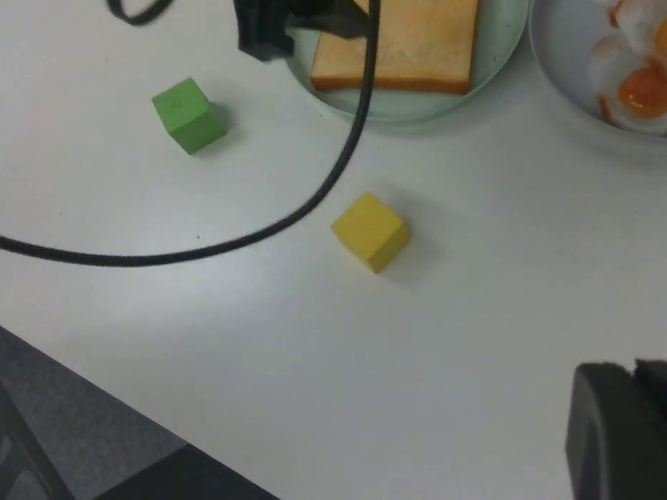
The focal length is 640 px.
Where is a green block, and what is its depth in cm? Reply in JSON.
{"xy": [194, 128], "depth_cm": 47.2}
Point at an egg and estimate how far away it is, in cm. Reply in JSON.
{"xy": [655, 107], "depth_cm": 43.3}
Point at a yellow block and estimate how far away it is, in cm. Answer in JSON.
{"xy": [371, 231], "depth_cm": 41.2}
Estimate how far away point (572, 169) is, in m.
0.438
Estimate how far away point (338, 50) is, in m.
0.474
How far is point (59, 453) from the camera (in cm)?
127.6
